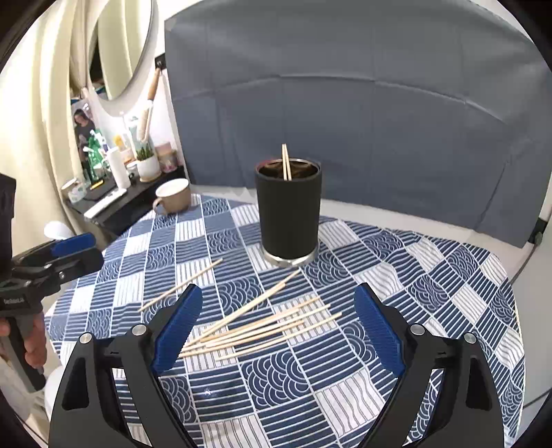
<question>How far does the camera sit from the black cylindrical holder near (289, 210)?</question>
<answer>around 12.3 in</answer>
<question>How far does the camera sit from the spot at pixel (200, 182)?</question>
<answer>around 26.9 in</answer>
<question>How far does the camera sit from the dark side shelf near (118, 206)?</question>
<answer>around 19.3 in</answer>
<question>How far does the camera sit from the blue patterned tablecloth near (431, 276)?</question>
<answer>around 12.4 in</answer>
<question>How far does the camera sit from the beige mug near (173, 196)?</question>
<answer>around 19.7 in</answer>
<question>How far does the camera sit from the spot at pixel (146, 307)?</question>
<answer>around 12.0 in</answer>
